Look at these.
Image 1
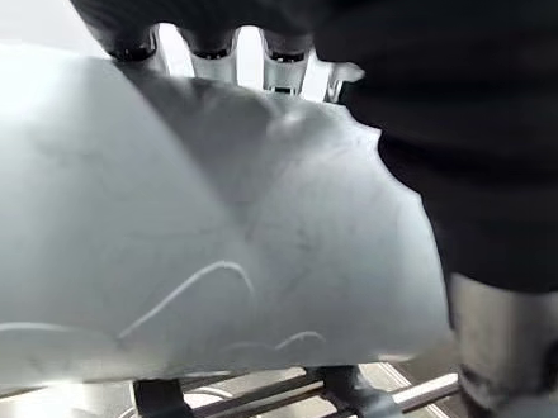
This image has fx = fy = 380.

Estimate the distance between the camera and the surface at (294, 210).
That's 90 mm.
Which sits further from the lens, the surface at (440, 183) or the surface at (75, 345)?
The surface at (75, 345).
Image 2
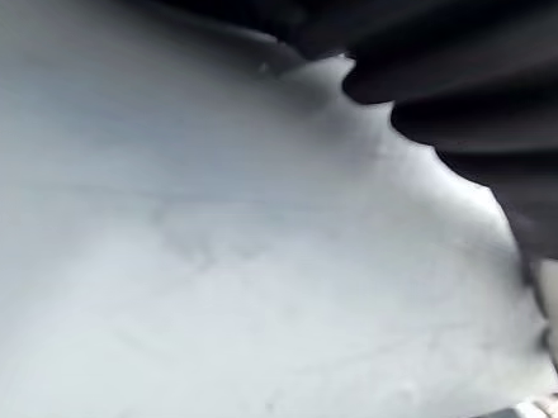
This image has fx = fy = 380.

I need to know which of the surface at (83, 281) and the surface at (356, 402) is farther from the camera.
The surface at (356, 402) is further away.
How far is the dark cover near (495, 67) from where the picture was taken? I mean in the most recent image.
Depth: 58 mm.
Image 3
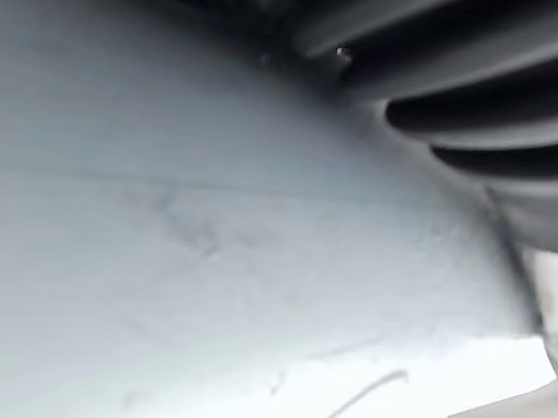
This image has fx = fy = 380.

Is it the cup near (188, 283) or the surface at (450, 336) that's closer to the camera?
The cup near (188, 283) is closest.
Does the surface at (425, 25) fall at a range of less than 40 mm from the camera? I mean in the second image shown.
nope
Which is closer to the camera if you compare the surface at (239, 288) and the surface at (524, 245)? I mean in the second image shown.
Pretty sure it's the surface at (239, 288).
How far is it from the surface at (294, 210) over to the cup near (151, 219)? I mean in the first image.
Close to 32 mm.
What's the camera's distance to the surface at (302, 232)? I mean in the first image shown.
90 mm.
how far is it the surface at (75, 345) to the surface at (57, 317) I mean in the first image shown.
About 8 mm apart.
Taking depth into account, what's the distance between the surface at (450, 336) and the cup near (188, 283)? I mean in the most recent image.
59 mm
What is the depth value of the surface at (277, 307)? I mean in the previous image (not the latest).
It's about 71 mm away.
